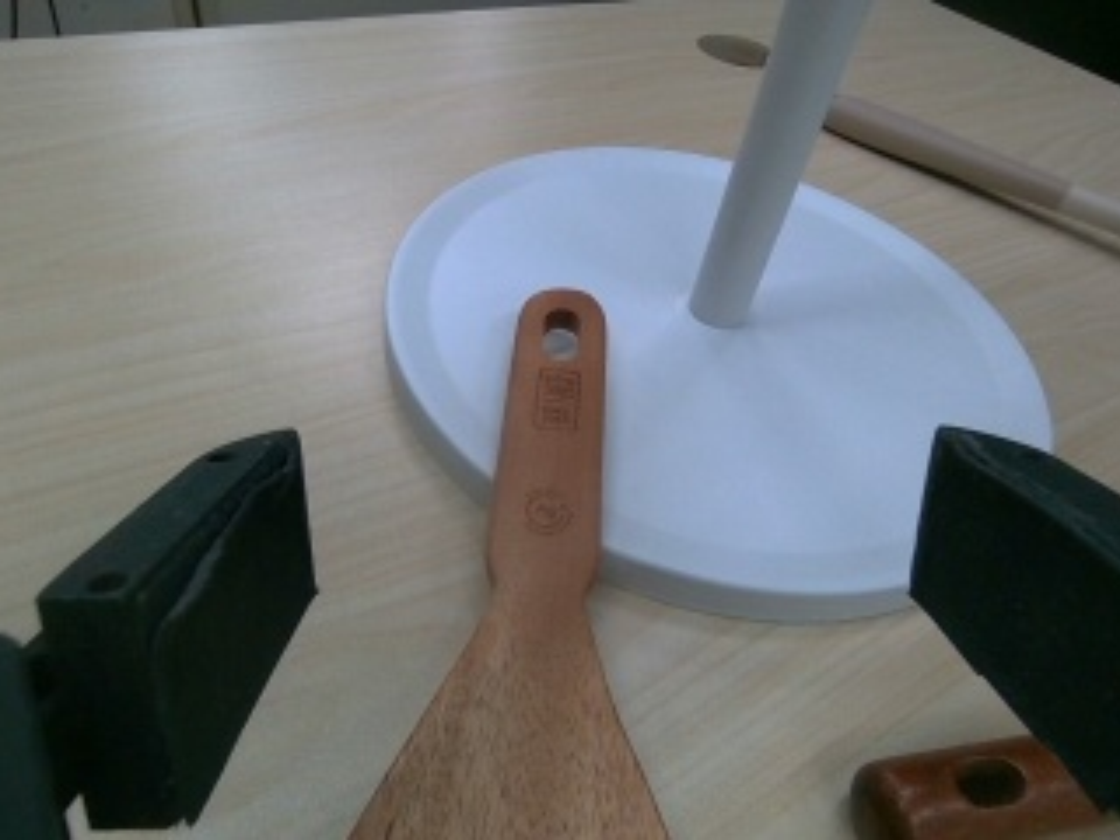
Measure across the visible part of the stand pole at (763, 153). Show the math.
Physical size: about 1.7 cm
Edge pixels: (743, 146), (802, 168)
Apparent size = sqrt((802 - 743)^2 + (168 - 146)^2) = 63 px
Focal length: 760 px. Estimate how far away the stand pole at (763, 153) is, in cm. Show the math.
Depth = focal length * physical size / apparent size = 760 * 1.7 / 63 = 20.5 cm
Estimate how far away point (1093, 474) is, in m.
0.23
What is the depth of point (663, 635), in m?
0.17
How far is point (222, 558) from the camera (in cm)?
7.3
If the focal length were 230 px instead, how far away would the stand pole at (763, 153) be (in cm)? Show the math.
Depth = focal length * physical size / apparent size = 230 * 1.7 / 63 = 6.2 cm
